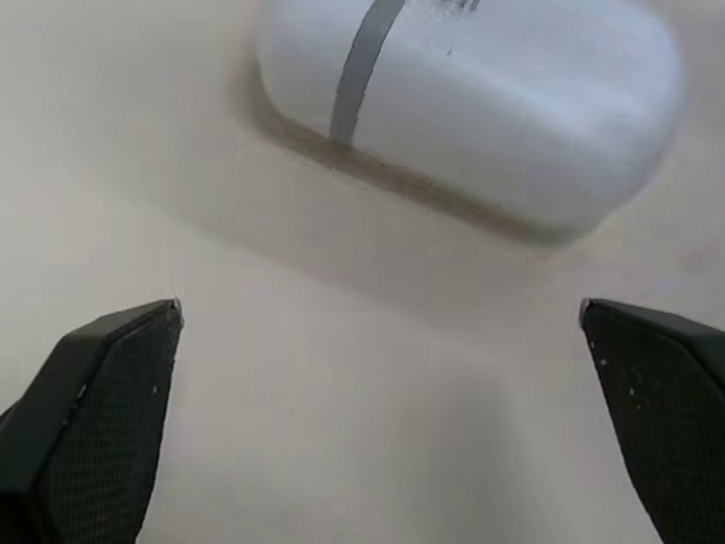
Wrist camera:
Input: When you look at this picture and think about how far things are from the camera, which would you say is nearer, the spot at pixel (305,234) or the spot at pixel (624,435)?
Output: The spot at pixel (624,435).
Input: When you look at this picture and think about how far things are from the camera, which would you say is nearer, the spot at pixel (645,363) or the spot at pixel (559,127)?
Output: The spot at pixel (645,363).
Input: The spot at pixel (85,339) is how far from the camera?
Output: Approximately 72 millimetres.
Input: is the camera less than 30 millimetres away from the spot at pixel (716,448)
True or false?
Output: false
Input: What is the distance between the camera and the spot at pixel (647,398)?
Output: Roughly 83 millimetres.
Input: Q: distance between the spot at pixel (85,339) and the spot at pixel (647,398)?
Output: My estimate is 75 millimetres.
